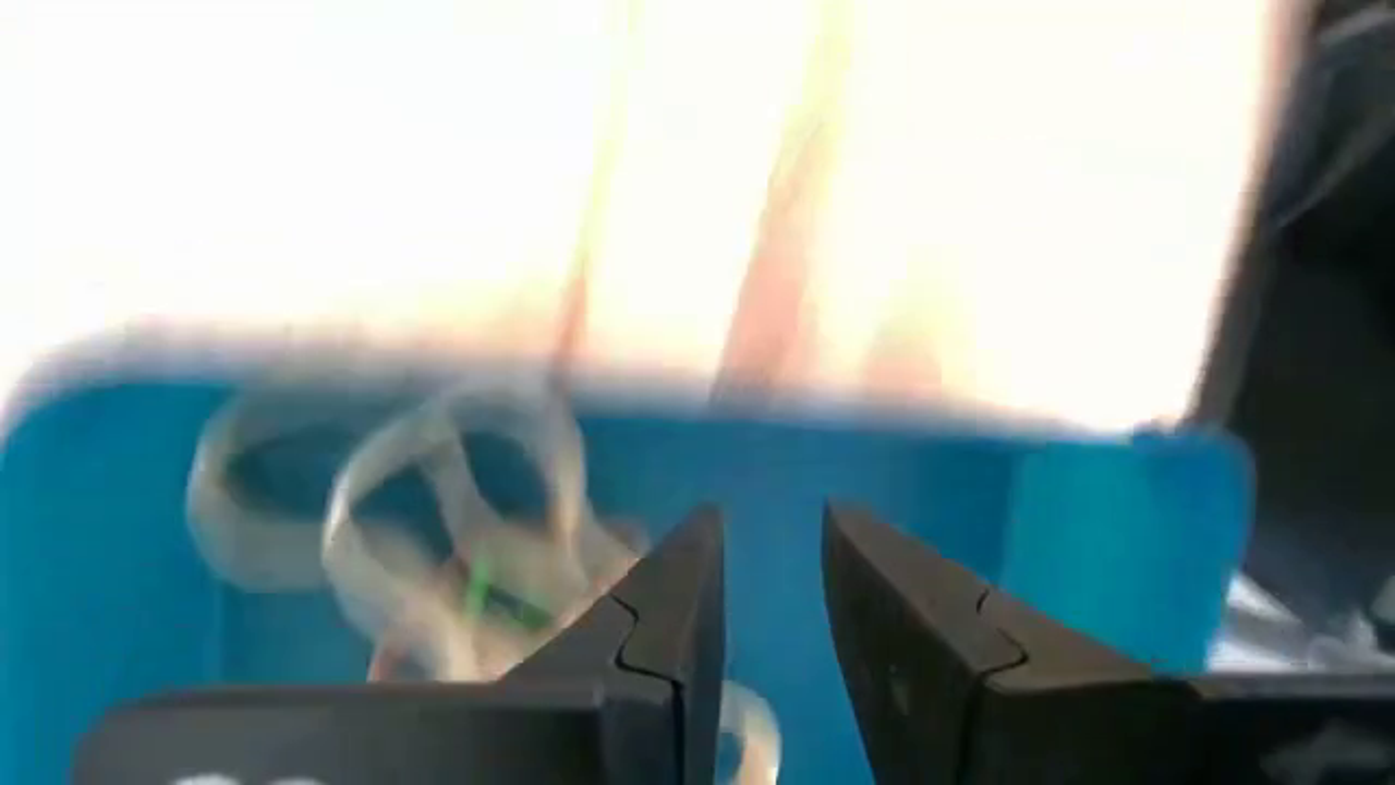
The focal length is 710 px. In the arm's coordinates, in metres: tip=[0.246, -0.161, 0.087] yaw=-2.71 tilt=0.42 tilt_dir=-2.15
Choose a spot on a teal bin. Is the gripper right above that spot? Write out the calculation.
Teal bin: at (1101, 524)
Going straight down, the gripper lands at: (622, 429)
Error right in the image ≈ 0.140 m
Error up in the image ≈ -0.033 m
Image right, in the arm's axes = (cos(yaw), sin(yaw)) = (cos(-2.71), sin(-2.71)) = (-0.908, -0.418)
Image up, in the arm's axes = (-sin(yaw), cos(yaw)) = (0.418, -0.908)
Move = error right × image right + error up × image up = 0.140 × (-0.908, -0.418) + (-0.033) × (0.418, -0.908) = (-0.141, -0.029) m
New position = tip + move = (0.246, -0.161) + (-0.141, -0.029) = (0.105, -0.190) m
Distance to move = √((-0.141)² + (-0.029)²) = 0.144 m
Lined up (within 0.02 m)? 0.144 ≥ 0.02, so no
